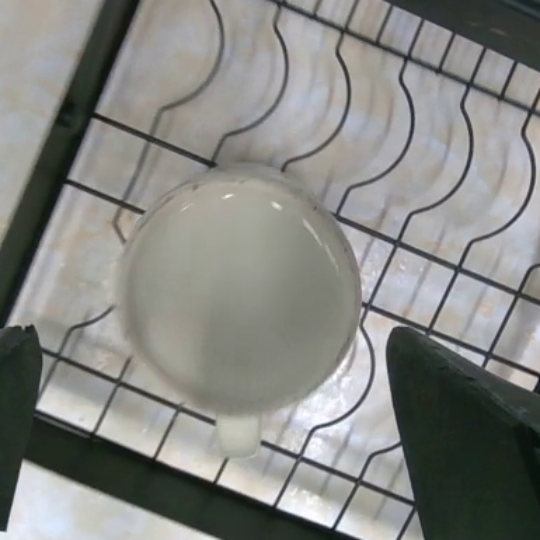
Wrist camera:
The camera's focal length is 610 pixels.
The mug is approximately 7 centimeters in width.
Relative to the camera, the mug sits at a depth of 18 centimeters.
